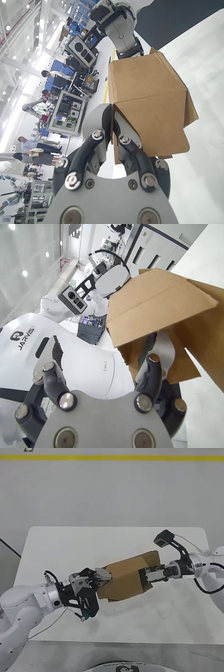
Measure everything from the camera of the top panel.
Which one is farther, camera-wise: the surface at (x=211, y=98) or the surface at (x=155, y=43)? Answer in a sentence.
I think the surface at (x=155, y=43).

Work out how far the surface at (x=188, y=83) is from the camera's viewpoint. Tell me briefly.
Depth: 37.3 centimeters.

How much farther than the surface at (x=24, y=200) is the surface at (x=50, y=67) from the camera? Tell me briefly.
489.3 centimeters farther.

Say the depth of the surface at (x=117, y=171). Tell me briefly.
Looks like 53.0 centimeters.

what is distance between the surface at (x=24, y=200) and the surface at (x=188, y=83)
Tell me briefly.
423.5 centimeters or so.

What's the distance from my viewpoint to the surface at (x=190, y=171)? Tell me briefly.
Close to 28.6 centimeters.

